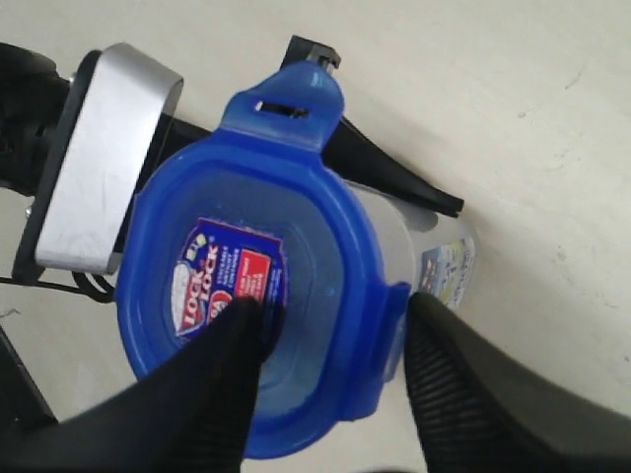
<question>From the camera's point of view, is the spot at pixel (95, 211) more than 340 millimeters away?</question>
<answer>No</answer>
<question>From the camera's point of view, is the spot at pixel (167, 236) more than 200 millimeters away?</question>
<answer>No</answer>
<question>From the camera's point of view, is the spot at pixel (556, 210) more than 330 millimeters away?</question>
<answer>No</answer>
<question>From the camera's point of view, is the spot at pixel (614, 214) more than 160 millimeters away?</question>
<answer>Yes</answer>
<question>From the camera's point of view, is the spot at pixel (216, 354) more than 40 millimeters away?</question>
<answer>Yes</answer>
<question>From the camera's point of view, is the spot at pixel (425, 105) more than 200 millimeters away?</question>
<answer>Yes</answer>
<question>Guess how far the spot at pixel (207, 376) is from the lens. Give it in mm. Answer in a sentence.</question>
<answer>The spot at pixel (207, 376) sits about 79 millimeters away.</answer>
